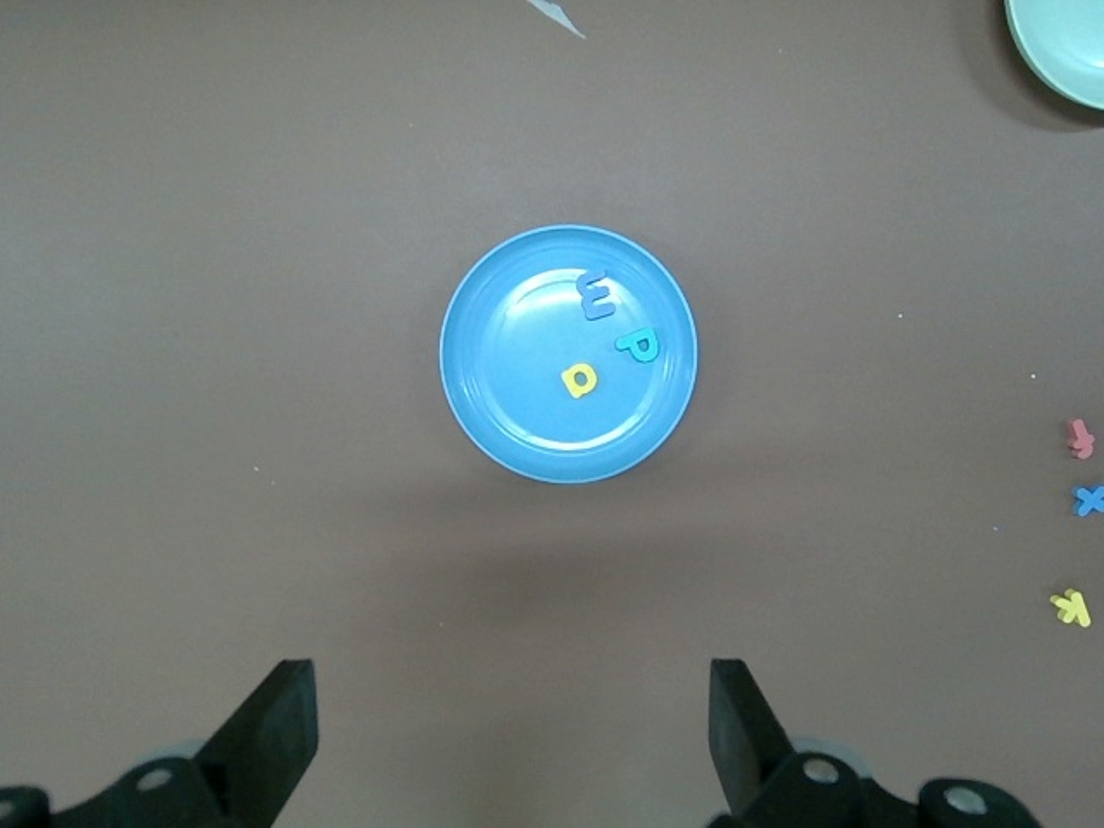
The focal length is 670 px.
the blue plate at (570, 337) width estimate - 7.7 inches
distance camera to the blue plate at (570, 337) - 20.8 inches
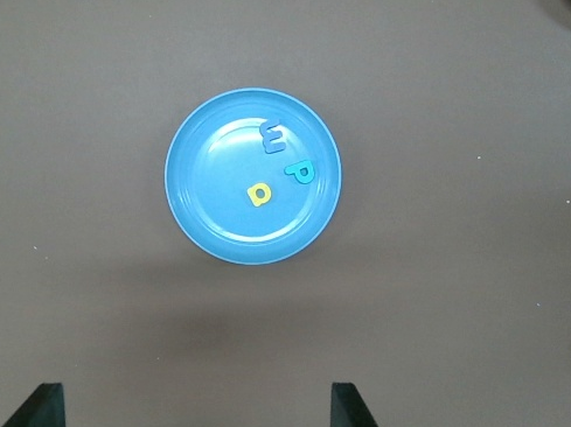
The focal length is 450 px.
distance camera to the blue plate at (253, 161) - 20.6 inches
